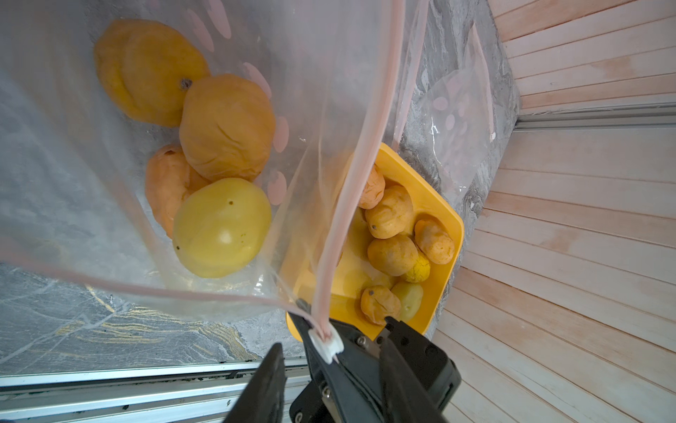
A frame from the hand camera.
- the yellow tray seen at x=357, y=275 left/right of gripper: right
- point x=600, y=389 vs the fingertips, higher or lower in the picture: lower
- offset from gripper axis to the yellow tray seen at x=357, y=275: right: 5 cm; down: 18 cm
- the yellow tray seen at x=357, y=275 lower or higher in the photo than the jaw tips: higher
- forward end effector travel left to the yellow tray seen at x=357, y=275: 26 cm
